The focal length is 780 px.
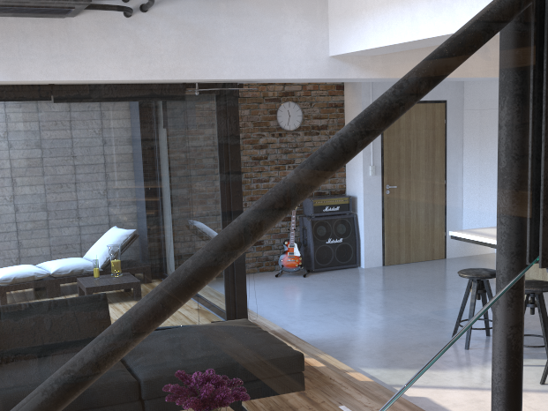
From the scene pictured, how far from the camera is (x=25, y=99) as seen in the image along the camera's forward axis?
16.6 inches

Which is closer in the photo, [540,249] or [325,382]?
[325,382]

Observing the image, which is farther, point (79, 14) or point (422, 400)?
point (422, 400)

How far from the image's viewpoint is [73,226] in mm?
436

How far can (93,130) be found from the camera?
44 centimetres

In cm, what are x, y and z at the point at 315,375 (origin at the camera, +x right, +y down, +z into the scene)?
(3, 11, 50)

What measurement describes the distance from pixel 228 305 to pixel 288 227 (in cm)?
6

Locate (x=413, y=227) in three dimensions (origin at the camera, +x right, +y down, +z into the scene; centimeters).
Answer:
(9, 1, 52)

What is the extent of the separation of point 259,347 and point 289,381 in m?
0.03

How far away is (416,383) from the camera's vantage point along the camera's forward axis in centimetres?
567

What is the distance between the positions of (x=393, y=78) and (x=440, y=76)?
37 mm

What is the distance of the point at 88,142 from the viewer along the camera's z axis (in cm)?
44

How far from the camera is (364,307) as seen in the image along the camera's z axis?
513 mm

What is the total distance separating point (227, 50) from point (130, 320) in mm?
166

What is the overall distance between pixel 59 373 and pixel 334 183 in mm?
201

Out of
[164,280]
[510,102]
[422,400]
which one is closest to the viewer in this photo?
[164,280]

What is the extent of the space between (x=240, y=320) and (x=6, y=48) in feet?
0.66

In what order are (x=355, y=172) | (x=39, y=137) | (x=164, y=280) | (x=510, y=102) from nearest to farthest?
1. (x=39, y=137)
2. (x=164, y=280)
3. (x=355, y=172)
4. (x=510, y=102)

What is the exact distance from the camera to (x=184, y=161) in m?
0.46

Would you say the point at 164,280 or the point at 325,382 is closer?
the point at 164,280

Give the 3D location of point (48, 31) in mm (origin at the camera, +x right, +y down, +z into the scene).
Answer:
(-118, -91, 424)

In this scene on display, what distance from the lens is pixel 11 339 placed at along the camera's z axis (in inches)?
16.8

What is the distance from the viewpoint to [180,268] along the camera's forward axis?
462 millimetres
